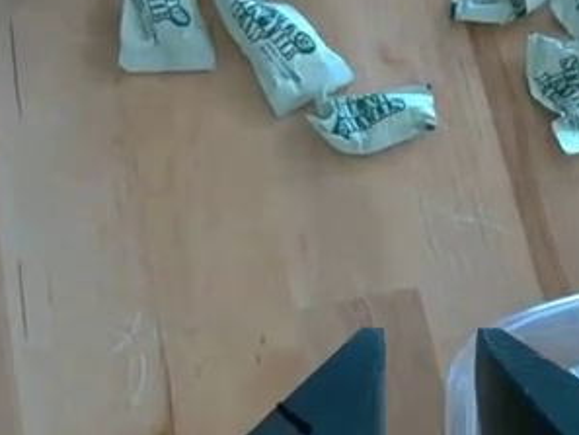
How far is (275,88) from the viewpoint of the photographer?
0.755ft

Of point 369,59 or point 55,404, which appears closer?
point 55,404

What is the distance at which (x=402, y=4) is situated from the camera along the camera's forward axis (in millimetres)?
248

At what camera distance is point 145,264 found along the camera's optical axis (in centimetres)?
22.1

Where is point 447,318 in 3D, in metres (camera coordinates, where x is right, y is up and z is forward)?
(0.055, -0.035, 0.214)

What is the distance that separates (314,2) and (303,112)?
45mm

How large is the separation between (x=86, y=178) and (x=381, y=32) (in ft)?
0.391

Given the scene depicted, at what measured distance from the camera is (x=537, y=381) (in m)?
0.080

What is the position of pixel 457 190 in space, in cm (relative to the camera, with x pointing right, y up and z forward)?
(6.1, 1.0, 22.7)

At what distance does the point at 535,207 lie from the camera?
0.225 m

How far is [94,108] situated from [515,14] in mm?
158

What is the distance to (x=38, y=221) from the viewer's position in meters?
0.225

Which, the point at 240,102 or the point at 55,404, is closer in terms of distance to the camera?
the point at 55,404

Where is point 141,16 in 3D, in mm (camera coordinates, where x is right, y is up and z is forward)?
(-50, 70, 235)

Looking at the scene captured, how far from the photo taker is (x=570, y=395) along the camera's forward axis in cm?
7.5

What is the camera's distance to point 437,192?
0.227 metres

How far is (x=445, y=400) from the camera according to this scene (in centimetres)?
20.4

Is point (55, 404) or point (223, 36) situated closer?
point (55, 404)

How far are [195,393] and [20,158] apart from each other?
0.326ft

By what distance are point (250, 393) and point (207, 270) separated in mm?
43

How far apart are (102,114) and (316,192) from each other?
0.260 feet
